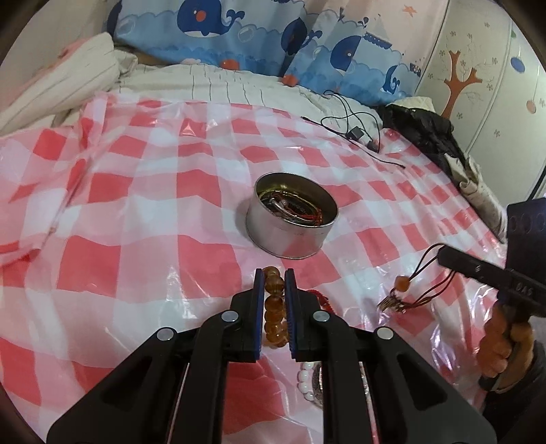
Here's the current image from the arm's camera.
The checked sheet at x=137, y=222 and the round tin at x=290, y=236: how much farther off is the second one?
The round tin at x=290, y=236 sits deeper in the scene than the checked sheet at x=137, y=222, by 0.04 metres.

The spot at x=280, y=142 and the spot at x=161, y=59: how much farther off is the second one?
The spot at x=161, y=59 sits deeper in the scene than the spot at x=280, y=142, by 0.15 metres.

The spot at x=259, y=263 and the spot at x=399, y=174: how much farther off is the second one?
The spot at x=399, y=174 sits deeper in the scene than the spot at x=259, y=263, by 0.26 metres.

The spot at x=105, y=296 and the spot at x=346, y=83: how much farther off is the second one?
The spot at x=346, y=83 sits deeper in the scene than the spot at x=105, y=296, by 0.71 metres.

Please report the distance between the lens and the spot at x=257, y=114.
Seen from the camera, the spot at x=257, y=114 lies at a depth of 0.45 metres.

